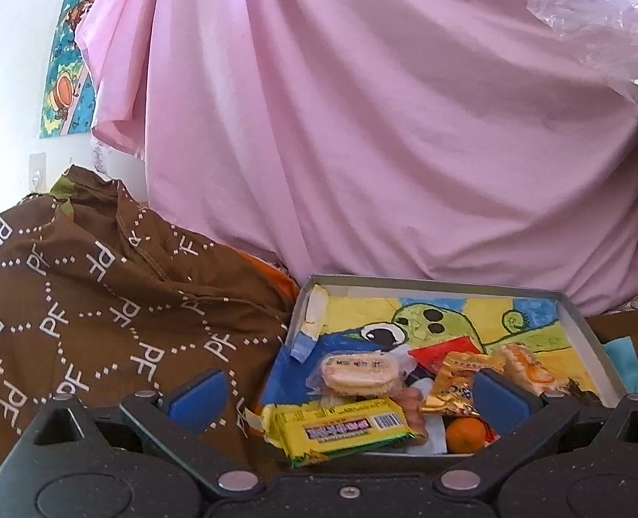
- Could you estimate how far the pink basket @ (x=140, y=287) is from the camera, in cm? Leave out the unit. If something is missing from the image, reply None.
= None
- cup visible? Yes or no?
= No.
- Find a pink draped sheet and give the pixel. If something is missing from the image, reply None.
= (x=371, y=134)
